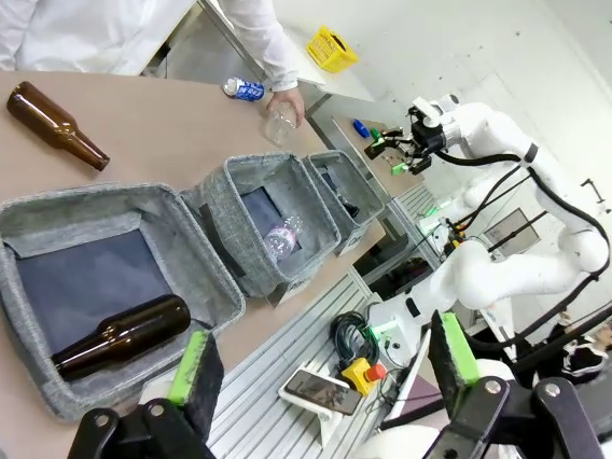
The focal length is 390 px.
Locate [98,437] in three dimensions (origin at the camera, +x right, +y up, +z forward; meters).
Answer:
(-0.054, -0.054, 0.081)

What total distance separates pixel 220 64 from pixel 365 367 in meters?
1.759

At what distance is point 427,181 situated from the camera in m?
3.273

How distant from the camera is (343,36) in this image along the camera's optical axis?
2846 mm

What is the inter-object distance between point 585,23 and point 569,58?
370mm

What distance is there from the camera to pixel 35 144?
1.520ft

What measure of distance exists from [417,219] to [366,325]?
4.083 ft

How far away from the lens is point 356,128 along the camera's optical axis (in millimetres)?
2264

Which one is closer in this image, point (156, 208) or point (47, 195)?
point (47, 195)

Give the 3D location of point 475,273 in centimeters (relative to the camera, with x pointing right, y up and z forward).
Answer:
(42.2, -10.8, 90.6)

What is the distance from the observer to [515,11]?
8.518 ft

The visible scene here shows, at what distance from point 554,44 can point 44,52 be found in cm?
345.1

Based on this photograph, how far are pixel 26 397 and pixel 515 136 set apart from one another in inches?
39.97

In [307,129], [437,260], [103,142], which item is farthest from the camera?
[437,260]

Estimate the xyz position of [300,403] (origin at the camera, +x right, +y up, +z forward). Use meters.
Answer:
(-0.012, -0.347, 0.727)

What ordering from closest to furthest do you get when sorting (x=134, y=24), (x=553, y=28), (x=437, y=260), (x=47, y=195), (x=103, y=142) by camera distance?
(x=47, y=195) → (x=103, y=142) → (x=134, y=24) → (x=437, y=260) → (x=553, y=28)

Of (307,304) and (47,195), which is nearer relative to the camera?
(47,195)

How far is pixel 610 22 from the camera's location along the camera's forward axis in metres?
2.143

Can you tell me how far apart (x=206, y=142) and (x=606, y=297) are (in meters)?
3.782

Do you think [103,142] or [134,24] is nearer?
[103,142]

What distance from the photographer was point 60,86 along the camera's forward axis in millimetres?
549

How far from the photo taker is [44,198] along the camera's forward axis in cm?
36.7

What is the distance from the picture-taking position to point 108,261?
47.5 cm
